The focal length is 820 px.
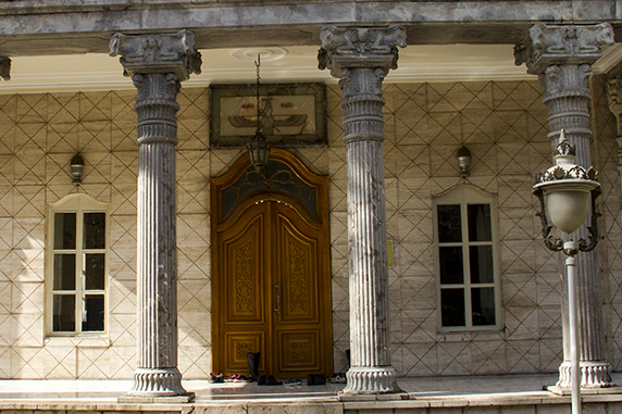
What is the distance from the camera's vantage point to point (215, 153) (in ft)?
36.4

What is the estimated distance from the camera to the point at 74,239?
1109 centimetres

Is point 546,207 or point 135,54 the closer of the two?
point 546,207

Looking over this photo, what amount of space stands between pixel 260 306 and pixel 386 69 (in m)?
3.92

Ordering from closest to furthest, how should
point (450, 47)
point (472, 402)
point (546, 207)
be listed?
point (546, 207) → point (472, 402) → point (450, 47)

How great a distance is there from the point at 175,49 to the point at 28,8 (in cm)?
161

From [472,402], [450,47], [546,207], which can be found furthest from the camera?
[450,47]

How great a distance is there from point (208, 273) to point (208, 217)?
74cm

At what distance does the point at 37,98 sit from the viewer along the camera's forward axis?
1114 cm

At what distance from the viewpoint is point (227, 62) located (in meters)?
10.4

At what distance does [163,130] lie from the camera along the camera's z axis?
27.0 feet

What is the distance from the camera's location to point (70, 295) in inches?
432

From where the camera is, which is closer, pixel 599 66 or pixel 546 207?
pixel 546 207

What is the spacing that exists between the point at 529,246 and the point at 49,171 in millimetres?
6564

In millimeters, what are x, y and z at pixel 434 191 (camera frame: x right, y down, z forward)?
(1650, -212, 11270)

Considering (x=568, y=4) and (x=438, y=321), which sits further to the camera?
(x=438, y=321)

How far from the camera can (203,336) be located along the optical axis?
10811mm

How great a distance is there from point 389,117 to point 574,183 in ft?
19.2

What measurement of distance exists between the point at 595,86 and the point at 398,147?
266 cm

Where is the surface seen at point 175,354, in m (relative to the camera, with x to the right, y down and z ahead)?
(-1.36, 1.48, 8.17)

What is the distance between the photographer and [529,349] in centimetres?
1110

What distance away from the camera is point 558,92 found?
8.49 metres

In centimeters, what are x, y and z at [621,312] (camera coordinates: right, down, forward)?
(400, 135, 1116)
